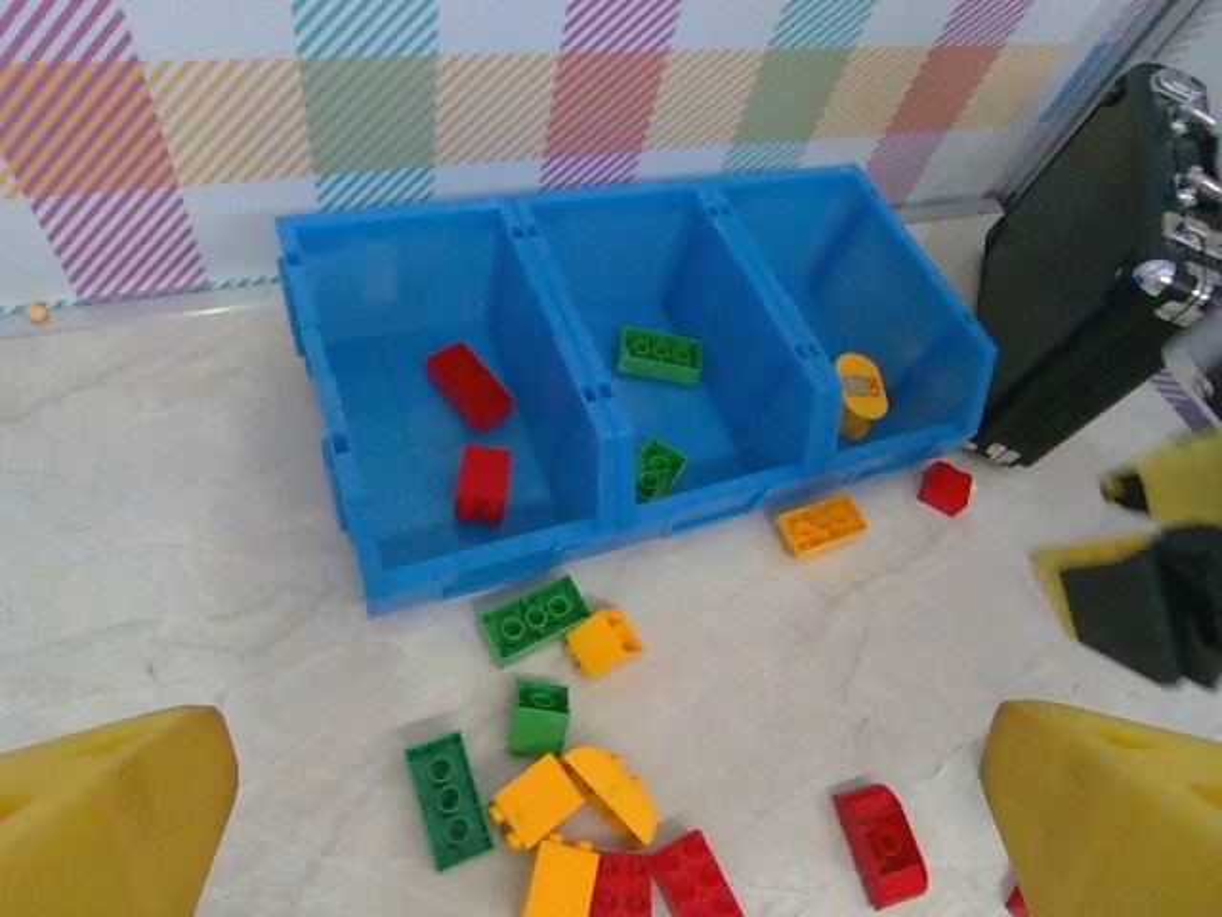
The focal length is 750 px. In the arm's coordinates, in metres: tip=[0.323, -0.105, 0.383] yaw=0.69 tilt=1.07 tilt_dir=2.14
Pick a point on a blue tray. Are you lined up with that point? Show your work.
Blue tray: pixel (440, 568)
Spot straight below the gripper: (454, 916)
Gap right in the image ≈ -0.027 m
Gap up in the image ≈ 0.168 m
Image right, in the arm's axes = (cos(yaw), sin(yaw)) = (cos(0.69), sin(0.69)) = (0.771, 0.637)
Image up, in the arm's axes = (-sin(yaw), cos(yaw)) = (-0.637, 0.771)
Move = gap right · image right + gap up · image up = -0.027 · (0.771, 0.637) + 0.168 · (-0.637, 0.771) = (-0.128, 0.112) m
Goal = tip + move = (0.323, -0.105) + (-0.128, 0.112) = (0.195, 0.007) m
Distance to move = √((-0.128)² + 0.112²) = 0.170 m
Lined up (within 0.02 m)? 0.170 ≥ 0.02, so no
